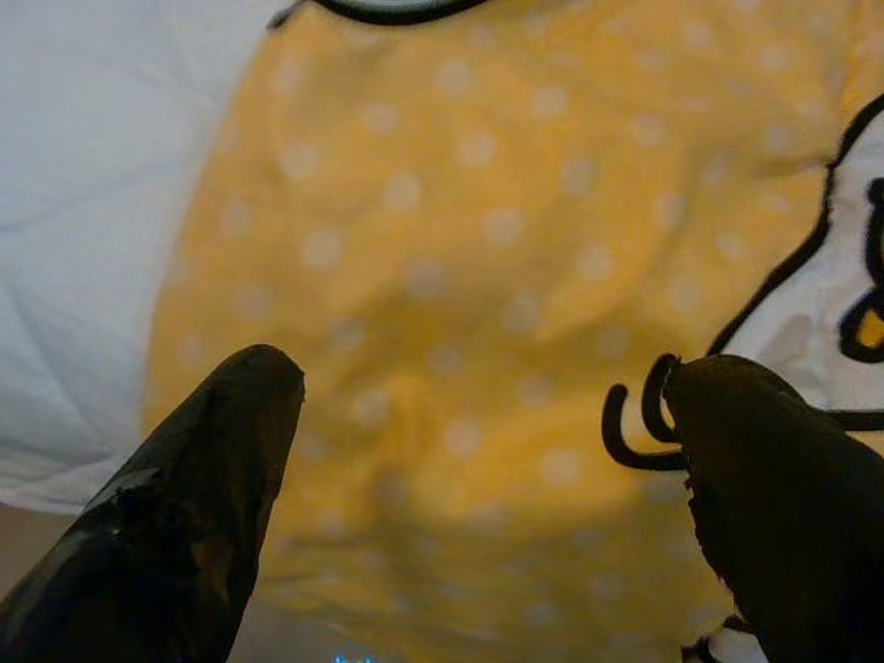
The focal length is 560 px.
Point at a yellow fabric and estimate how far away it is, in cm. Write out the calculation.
Position in the image: (471, 275)
Endpoints: (194, 197), (705, 349)
Apparent size = sqrt((705 - 194)**2 + (349 - 197)**2) = 533 px
Real size ~ 16.9 cm
Depth = focal length * real size / apparent size = 560 * 16.9 / 533 = 17.8 cm
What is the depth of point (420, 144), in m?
0.172
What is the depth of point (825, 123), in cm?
19.1
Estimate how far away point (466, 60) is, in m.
0.181
